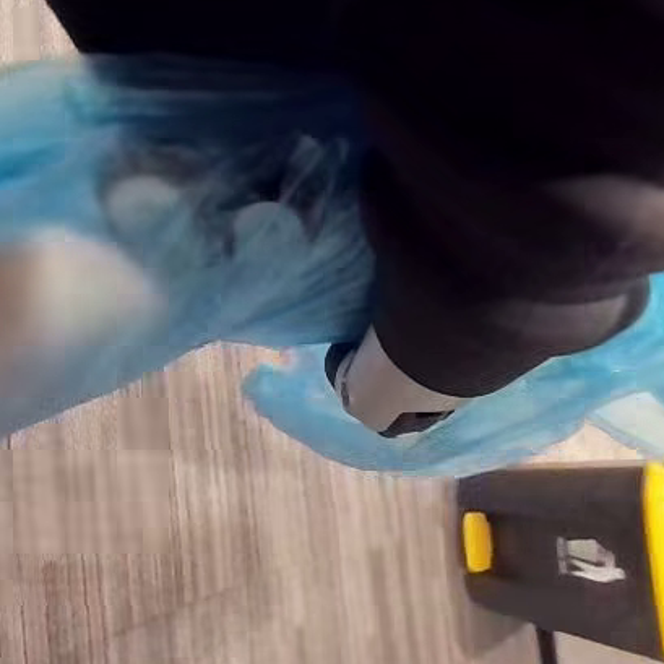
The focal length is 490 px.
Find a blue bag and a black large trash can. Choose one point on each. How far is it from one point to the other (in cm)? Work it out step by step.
Blue bag: at (75, 223), depth ≈ 7.7 cm
Black large trash can: at (601, 554), depth ≈ 93.7 cm
Offset in the image plane ≈ 62.9 cm
Depth offset = 93.7 - 7.7 = 86.0 cm
Distance = √(offset in the image plane² + depth offset²) = √(62.9² + 86.0²) = 106.5 cm
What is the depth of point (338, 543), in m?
0.898
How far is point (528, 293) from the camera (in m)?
0.070
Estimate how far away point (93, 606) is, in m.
0.625
